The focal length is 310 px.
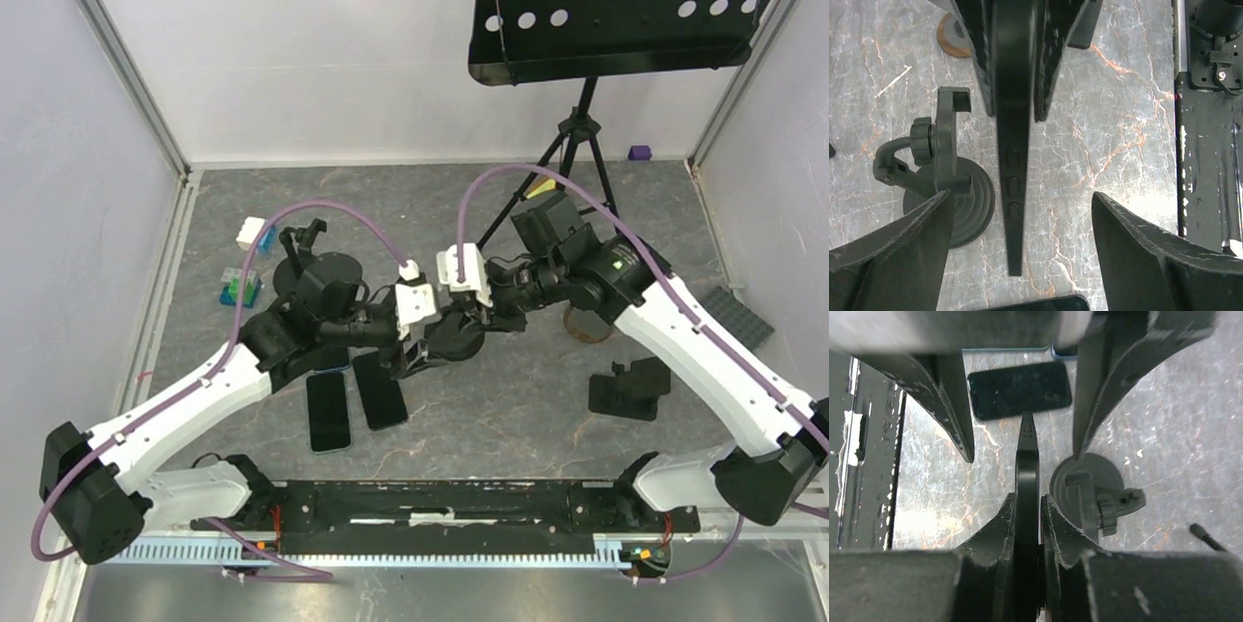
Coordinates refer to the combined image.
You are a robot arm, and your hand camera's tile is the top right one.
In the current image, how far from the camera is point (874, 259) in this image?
71 millimetres

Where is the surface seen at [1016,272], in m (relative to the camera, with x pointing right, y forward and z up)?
(-0.010, 0.155, -0.060)

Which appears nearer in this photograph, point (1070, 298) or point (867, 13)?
point (1070, 298)

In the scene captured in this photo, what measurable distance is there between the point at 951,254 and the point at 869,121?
220mm

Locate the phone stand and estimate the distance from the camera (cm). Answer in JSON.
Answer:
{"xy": [950, 153], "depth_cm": 19.5}

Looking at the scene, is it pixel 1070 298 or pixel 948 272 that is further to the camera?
pixel 948 272

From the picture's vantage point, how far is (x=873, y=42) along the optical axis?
46.6 centimetres

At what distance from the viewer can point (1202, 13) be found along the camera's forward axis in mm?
391

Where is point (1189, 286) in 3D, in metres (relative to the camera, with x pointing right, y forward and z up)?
(0.030, 0.060, -0.026)

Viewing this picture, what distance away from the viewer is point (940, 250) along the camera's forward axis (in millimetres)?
122

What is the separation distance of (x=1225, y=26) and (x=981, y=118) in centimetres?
32.7

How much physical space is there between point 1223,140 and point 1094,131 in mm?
153

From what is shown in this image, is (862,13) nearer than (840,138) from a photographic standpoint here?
No

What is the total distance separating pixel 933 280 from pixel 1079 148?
0.29m

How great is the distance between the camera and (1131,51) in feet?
1.39

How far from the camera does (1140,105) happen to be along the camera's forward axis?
0.40 m

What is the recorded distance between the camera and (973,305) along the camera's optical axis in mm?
333

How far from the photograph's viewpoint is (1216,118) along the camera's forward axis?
38.2 centimetres
